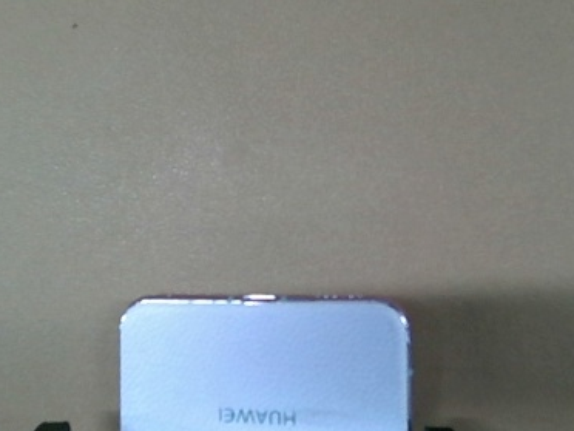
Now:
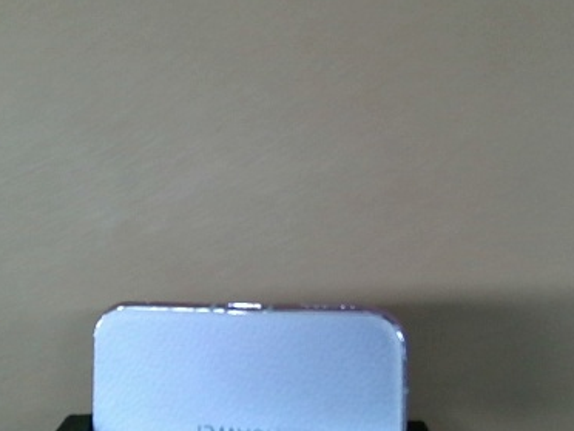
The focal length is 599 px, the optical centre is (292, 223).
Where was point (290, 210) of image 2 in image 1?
[407, 119]
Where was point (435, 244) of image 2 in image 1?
[559, 147]
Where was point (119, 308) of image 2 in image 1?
moved
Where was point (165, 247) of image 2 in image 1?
[281, 161]
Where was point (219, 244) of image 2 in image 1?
[336, 156]
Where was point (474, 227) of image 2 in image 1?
out of view
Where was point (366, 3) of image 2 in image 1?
out of view
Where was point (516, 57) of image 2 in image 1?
out of view
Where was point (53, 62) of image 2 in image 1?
out of view
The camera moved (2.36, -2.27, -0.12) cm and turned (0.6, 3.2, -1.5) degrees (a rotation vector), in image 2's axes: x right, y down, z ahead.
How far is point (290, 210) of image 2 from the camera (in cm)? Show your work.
Same point in image 1: (407, 119)
Lens distortion: small
Corrected for the turn = (407, 119) rotated by (-0.6, -3.2, 1.5) degrees = (375, 129)
Parallax in x = 375 − 290 = 85 px
Pixels from centre = 375 − 292 = 83 px
Depth = (focal length × move right − pixels from centre × move ahead) ÷ parallax = (599 × 2.36 − 83 × (-0.12)) ÷ 85 = (1413.64 − (-9.96)) ÷ 85 = 1423.6 ÷ 85 = 16.7 cm
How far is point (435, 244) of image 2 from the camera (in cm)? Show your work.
Same point in image 1: (559, 147)
Lens distortion: small
Corrected for the turn = (559, 147) rotated by (-0.6, -3.2, 1.5) degrees = (521, 161)
Parallax in x = 521 − 435 = 86 px
Pixels from centre = 521 − 292 = 229 px
Depth = (focal length × move right − pixels from centre × move ahead) ÷ parallax = (599 × 2.36 − 229 × (-0.12)) ÷ 86 = (1413.64 − (-27.48)) ÷ 86 = 1441.12 ÷ 86 = 16.8 cm
